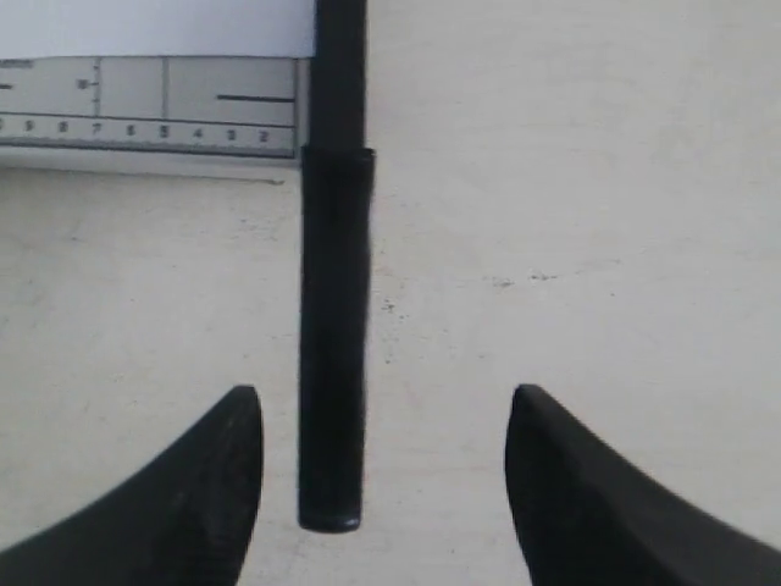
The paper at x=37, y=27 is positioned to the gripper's left.
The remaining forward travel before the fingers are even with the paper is 10 centimeters.
